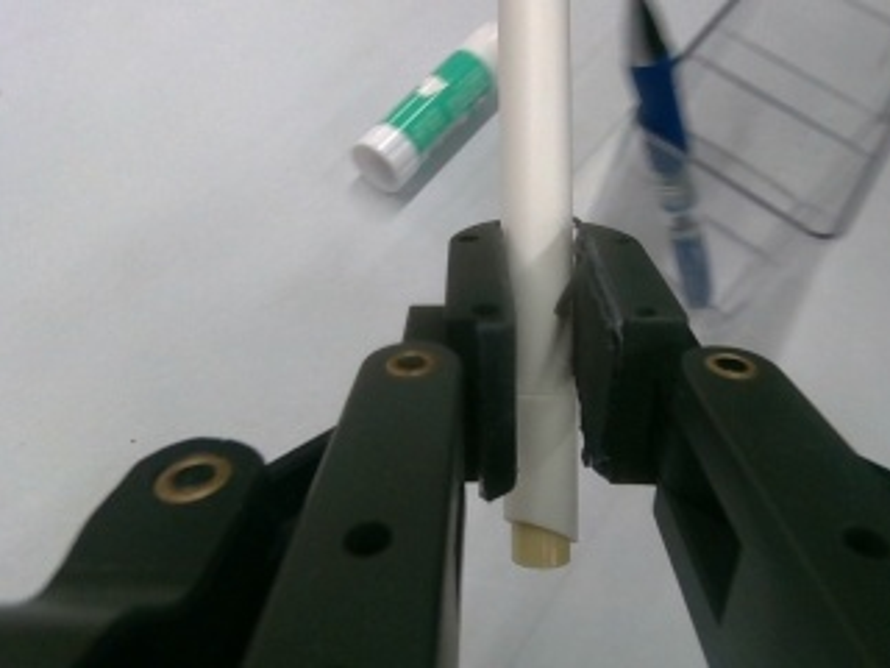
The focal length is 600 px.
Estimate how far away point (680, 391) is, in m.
0.076
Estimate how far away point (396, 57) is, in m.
0.297
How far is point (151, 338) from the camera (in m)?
0.219
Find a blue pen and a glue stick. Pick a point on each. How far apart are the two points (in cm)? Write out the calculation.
Blue pen: at (652, 62), depth ≈ 13.8 cm
Glue stick: at (387, 154), depth ≈ 24.0 cm
Gap across the image ≈ 7.9 cm
Depth gap = 24.0 - 13.8 = 10.2 cm
Total distance = √(gap across the image² + depth gap²) = √(7.9² + 10.2²) = 12.9 cm
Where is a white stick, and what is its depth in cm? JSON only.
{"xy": [532, 249], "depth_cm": 9.3}
